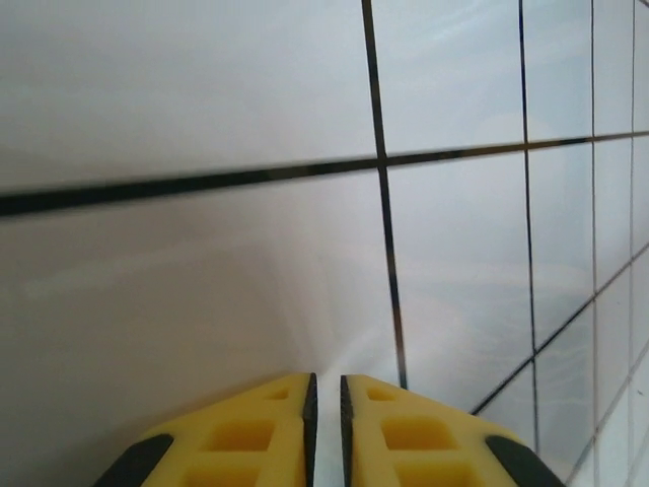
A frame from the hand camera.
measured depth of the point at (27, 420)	6.1 centimetres
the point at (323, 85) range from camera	9.8 centimetres
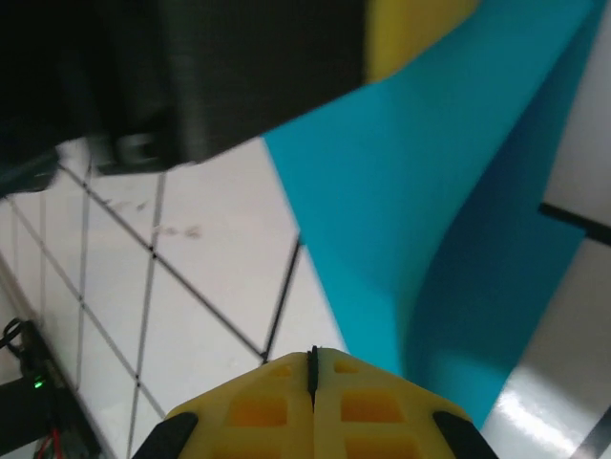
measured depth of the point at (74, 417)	33.9 centimetres
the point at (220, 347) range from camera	18.4 centimetres
